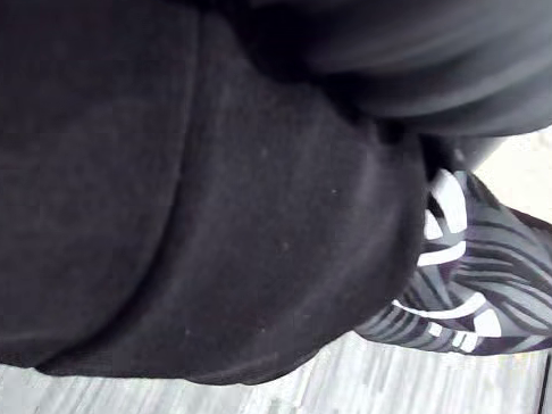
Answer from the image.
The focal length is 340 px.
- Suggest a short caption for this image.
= Close-up of dark fabric beside a striped, white-marked piece on a pale grey surface.
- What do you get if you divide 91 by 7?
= Dividing 91 by 7 gives 13.
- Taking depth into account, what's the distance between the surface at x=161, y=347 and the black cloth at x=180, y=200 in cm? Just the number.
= 3.0
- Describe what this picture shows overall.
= A large expanse of plain black fabric fills most of the view, with a smooth dark grey shape above it at the upper right. On the right is grey and black striped material with bold white markings. A pale grey surface with a wood-like grain shows along the bottom.
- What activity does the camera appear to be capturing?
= It looks like some kind of handling of clothing or fabric, though the exact task isn't clear.
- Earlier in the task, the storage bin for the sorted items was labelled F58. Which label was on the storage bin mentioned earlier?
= F58
